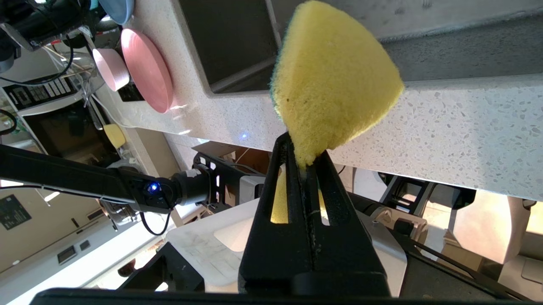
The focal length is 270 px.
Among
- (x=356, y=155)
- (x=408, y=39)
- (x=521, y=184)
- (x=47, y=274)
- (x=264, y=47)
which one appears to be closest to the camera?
(x=521, y=184)

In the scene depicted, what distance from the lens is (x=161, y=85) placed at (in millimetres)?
646

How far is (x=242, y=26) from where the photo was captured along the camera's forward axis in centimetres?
57.9

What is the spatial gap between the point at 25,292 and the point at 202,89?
11.452ft

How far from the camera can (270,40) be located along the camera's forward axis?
2.061 ft

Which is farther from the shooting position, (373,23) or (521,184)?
(373,23)

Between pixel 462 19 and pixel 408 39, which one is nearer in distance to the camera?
pixel 462 19

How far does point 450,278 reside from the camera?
33.5 cm

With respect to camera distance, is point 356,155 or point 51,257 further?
point 51,257

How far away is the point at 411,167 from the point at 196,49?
428 millimetres

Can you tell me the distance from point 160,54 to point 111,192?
0.30 meters

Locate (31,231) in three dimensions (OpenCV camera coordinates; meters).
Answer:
(-2.647, 0.885, 2.993)

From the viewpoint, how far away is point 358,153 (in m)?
0.34

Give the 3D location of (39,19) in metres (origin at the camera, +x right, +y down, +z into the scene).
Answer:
(-0.450, -0.258, 0.530)

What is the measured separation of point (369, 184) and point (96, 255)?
3.25 m

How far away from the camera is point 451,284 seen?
0.34 metres

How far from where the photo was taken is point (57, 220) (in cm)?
313.6

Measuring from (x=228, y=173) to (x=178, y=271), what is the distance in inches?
14.19

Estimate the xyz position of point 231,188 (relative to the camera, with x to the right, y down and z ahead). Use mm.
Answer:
(-98, 89, 669)

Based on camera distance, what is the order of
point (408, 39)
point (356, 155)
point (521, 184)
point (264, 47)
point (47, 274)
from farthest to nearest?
point (47, 274)
point (264, 47)
point (408, 39)
point (356, 155)
point (521, 184)

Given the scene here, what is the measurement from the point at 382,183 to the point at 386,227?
721mm

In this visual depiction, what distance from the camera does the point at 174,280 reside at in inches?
12.70

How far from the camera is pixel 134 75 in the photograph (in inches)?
27.77
